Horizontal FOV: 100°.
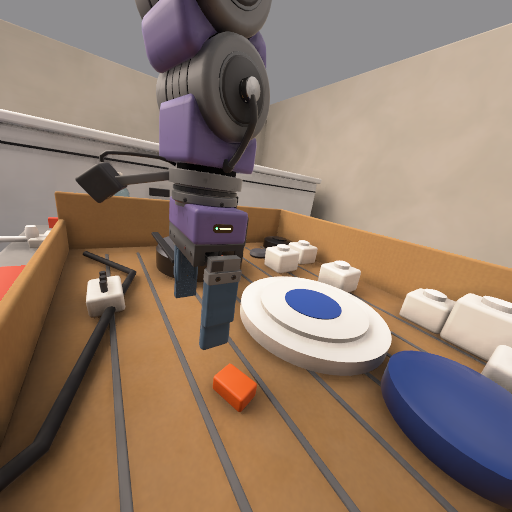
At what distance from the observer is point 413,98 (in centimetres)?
132.0

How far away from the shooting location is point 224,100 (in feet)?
0.507

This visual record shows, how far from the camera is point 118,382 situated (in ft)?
0.800

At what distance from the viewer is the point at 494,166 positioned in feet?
3.501

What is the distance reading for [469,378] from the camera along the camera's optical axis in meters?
0.270

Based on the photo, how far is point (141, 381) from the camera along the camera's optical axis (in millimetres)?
251

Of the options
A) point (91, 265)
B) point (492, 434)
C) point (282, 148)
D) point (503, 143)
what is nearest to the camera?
point (492, 434)

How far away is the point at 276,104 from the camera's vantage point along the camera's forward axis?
2320 millimetres

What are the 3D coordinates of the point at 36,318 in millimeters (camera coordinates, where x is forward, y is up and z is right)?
(291, -85, -299)

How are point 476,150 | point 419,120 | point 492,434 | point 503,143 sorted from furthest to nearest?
1. point 419,120
2. point 476,150
3. point 503,143
4. point 492,434

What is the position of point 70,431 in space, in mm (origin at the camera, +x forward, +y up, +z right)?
(195, -161, -170)

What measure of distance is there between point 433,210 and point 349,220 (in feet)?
1.768

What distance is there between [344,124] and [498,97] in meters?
0.858

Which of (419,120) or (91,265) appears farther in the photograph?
(419,120)

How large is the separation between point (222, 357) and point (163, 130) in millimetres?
281

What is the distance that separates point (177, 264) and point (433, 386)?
34.0 centimetres

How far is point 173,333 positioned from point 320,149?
6.633 feet

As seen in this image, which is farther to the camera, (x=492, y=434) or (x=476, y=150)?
(x=476, y=150)

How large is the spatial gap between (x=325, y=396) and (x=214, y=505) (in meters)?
0.158

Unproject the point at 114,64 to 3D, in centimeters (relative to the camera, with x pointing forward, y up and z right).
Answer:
(162.8, 146.2, -108.0)

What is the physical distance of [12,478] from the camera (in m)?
0.154

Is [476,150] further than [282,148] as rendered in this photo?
No

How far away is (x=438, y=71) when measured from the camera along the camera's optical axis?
3.991ft
